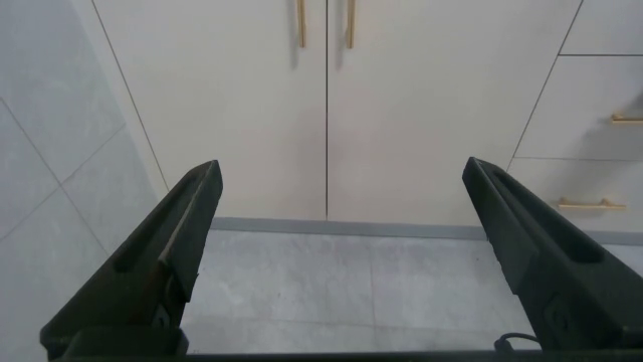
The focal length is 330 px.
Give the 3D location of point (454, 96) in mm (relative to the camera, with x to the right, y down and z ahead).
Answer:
(262, -172, 641)

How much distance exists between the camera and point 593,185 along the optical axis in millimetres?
781

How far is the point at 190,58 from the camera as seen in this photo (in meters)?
0.619

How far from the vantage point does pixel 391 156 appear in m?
0.751

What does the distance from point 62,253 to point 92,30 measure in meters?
0.406

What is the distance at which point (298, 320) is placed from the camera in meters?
0.838

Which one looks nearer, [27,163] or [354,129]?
[27,163]

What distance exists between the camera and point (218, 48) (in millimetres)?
604

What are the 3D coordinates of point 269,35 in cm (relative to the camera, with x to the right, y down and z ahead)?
(-9.1, -26.3, 58.1)

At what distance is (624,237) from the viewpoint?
0.928 meters

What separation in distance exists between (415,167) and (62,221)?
71.1cm

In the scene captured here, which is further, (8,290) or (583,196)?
(583,196)

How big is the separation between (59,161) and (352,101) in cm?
53.5

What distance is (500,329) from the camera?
807 mm

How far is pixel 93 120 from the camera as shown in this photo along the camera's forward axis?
0.626 m

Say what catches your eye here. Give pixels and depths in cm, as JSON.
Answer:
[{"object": "double cupboard doors", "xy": [327, 91], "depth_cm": 64.8}]

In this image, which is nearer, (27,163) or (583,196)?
(27,163)

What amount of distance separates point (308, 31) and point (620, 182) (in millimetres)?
804
